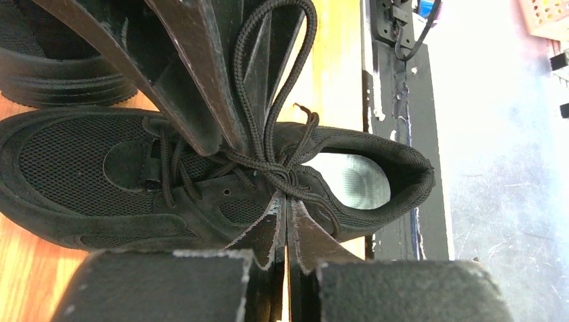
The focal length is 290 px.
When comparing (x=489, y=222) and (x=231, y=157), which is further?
(x=489, y=222)

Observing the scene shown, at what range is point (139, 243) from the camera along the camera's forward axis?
169 millimetres

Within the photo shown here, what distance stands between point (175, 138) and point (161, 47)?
0.201ft

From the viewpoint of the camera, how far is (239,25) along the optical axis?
105 mm

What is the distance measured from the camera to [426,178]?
0.194 metres

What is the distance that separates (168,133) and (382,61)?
30.6cm

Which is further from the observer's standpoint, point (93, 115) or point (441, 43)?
point (441, 43)

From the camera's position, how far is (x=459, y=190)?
0.388 meters

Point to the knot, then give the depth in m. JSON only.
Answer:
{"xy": [285, 176], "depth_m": 0.140}

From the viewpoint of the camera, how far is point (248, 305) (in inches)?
1.27

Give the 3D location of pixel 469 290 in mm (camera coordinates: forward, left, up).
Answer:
(32, -20, -14)

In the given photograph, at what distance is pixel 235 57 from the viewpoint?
10.5 cm

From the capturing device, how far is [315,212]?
0.572 feet

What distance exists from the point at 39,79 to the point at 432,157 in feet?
1.283

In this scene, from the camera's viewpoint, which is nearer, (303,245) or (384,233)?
(303,245)

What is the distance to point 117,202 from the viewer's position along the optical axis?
155 mm

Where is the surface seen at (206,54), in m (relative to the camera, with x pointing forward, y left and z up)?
(0.089, 0.026, 0.034)

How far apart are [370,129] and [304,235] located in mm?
272
